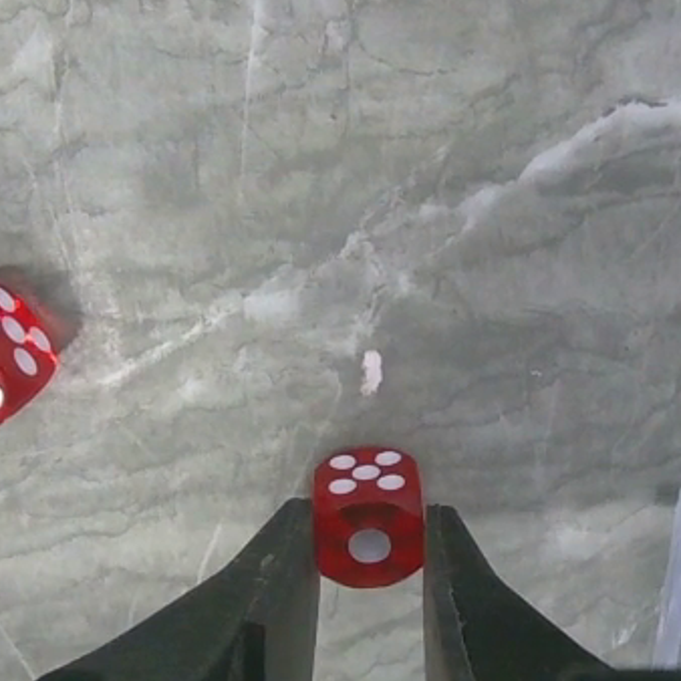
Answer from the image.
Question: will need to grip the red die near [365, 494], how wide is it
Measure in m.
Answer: About 0.017 metres

